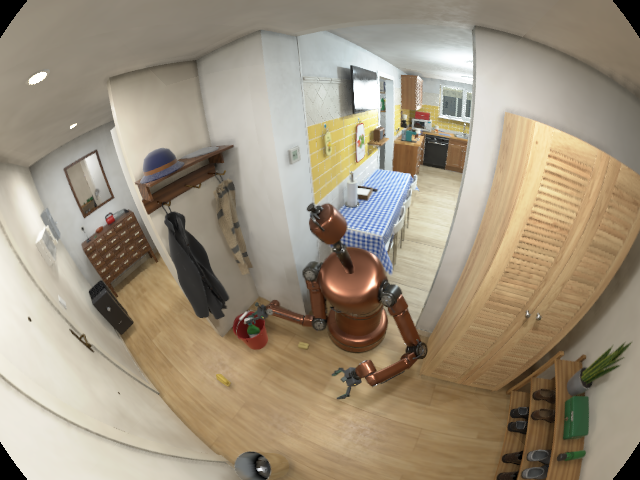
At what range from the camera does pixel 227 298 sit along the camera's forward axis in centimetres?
158.5

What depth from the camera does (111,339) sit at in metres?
1.374

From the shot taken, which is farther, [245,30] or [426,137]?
[426,137]

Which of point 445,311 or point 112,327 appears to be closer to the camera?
point 445,311

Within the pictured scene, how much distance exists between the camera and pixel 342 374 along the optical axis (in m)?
1.574

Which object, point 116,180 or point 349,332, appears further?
point 116,180

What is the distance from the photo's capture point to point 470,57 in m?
1.429

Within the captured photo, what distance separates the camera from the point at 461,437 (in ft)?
3.185

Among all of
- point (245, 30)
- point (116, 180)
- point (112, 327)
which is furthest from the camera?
point (116, 180)

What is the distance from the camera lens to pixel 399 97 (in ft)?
12.070

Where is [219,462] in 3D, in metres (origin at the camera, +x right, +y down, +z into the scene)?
(-0.660, 1.461, 0.876)

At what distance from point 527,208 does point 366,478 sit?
1749 millimetres

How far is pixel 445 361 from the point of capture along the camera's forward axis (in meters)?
1.206

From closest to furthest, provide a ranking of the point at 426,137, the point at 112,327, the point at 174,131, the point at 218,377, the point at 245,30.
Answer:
the point at 245,30 → the point at 174,131 → the point at 218,377 → the point at 112,327 → the point at 426,137

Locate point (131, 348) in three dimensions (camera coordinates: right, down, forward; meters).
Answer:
(-2.057, 1.184, 1.684)

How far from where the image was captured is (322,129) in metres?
1.530

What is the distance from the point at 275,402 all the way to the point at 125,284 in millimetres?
2848

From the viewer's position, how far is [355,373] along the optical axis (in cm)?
100.8

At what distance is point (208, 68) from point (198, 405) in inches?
96.36

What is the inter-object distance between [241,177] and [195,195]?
1.144 ft

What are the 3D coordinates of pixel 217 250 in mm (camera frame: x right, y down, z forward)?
(-808, 83, 1673)

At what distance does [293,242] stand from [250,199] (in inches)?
16.53

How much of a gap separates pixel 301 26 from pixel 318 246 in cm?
160.9
